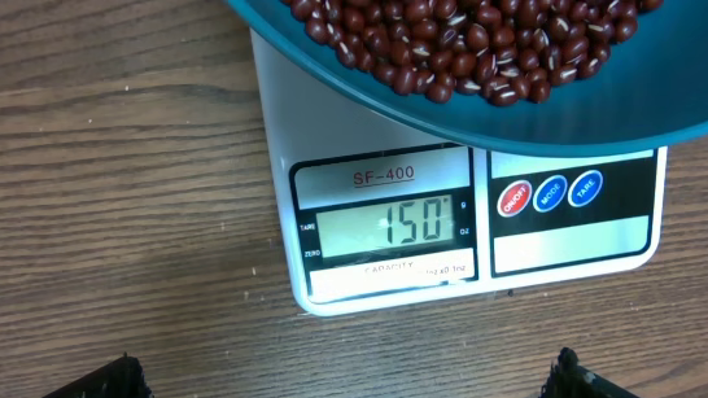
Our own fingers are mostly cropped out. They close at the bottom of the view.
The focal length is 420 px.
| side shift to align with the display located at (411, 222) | right 0.023 m |
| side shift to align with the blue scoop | right 0.079 m |
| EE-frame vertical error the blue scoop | up 0.061 m |
